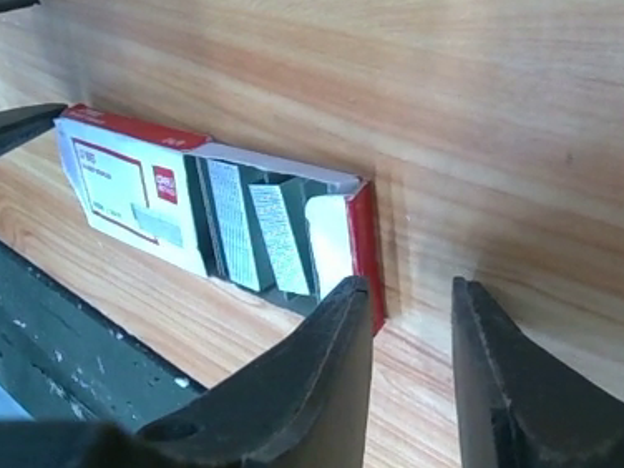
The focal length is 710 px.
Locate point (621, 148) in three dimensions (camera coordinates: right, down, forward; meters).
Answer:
(0.050, -0.014, 0.109)

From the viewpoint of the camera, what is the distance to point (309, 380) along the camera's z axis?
0.09 m

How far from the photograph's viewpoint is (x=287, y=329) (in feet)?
0.68

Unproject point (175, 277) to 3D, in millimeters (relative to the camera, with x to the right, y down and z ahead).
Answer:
(-45, 14, 248)

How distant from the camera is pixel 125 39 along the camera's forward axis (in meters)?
0.21

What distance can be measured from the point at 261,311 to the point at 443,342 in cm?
7.0

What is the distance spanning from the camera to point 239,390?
0.09 metres

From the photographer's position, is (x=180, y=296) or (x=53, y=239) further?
(x=53, y=239)

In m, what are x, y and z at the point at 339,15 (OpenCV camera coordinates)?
(0.006, -0.045, 0.145)

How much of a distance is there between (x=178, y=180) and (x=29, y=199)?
150 millimetres

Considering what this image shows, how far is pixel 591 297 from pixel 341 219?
2.23 inches

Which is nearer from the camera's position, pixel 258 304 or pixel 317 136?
pixel 317 136

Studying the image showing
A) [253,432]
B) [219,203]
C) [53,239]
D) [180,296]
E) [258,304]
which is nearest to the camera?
[253,432]

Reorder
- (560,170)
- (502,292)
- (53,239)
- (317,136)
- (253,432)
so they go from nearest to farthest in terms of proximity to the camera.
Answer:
(253,432) → (560,170) → (502,292) → (317,136) → (53,239)

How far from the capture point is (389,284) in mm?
166

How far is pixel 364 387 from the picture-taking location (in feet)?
0.42

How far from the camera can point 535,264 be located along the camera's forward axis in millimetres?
132

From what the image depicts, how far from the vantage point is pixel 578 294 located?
0.417ft

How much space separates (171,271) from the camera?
24.7cm

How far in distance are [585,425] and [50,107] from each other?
211 mm

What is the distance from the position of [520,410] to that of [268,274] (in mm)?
116

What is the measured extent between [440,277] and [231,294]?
3.45 inches

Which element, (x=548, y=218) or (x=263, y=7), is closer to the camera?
(x=548, y=218)
